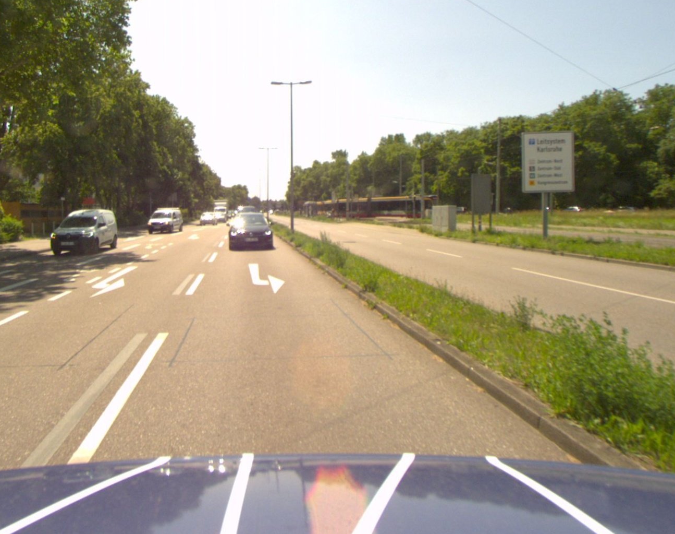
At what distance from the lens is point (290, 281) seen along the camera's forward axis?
11.2 meters

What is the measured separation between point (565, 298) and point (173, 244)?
696 inches

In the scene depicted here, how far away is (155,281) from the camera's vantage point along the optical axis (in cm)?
1111

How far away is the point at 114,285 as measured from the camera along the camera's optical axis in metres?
10.4

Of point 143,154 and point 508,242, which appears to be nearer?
point 508,242

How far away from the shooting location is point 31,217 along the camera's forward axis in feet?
103

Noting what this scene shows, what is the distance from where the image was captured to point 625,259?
15.3 m

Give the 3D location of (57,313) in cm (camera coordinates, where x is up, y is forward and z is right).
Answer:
(-84, 749, -483)

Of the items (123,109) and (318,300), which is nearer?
(318,300)

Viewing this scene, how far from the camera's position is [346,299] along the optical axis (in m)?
9.05

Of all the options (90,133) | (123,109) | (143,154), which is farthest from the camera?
(143,154)

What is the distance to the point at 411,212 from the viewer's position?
73.3 meters

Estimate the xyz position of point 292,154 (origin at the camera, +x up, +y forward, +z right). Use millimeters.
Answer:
(6407, 26440, -2730)

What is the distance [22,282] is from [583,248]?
16.9m

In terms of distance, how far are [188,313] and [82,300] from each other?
2.66 metres

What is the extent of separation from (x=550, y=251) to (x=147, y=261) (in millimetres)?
14100

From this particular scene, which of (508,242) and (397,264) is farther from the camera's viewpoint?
(508,242)

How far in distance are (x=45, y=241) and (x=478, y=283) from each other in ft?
73.9

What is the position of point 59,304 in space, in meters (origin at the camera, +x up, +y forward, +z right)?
(-0.74, 8.31, -5.30)

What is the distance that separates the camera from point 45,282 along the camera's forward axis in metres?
10.9

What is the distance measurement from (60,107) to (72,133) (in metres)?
2.50

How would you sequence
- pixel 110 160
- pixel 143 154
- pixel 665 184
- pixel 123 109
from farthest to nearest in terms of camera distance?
pixel 665 184
pixel 143 154
pixel 123 109
pixel 110 160

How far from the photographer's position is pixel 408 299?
28.0ft
